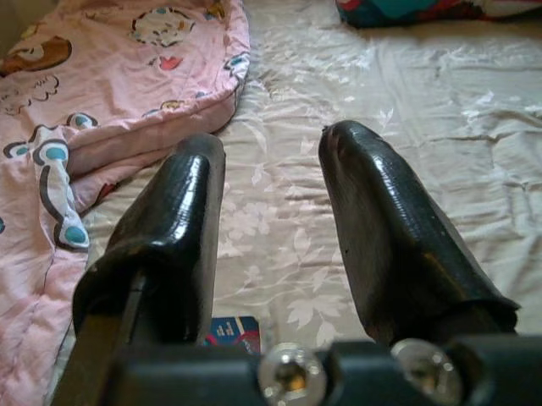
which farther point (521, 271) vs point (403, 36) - Point (403, 36).
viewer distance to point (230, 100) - 66.1 cm.
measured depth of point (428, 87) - 75.2 cm.
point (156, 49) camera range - 85.8 cm.
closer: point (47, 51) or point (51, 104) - Point (51, 104).
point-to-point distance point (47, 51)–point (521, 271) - 106.6 cm.
